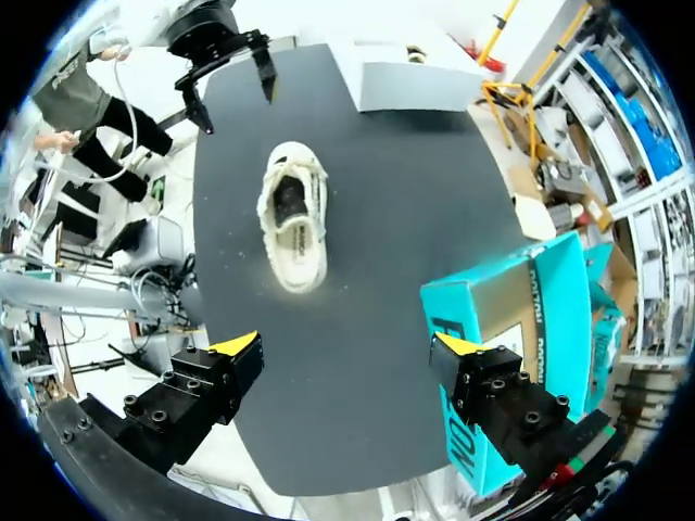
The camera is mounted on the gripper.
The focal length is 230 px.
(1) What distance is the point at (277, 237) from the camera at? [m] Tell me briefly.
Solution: It's 0.329 meters away.
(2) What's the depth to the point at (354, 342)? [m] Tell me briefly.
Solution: 0.357 meters, roughly.
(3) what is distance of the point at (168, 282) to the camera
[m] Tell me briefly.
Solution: The camera is 0.897 meters from the point at (168, 282).
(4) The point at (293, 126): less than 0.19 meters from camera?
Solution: Nope.
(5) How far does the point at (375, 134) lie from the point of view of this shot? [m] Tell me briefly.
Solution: Maybe 0.424 meters.
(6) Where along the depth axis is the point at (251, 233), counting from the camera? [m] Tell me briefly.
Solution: It's roughly 0.378 meters from the lens.
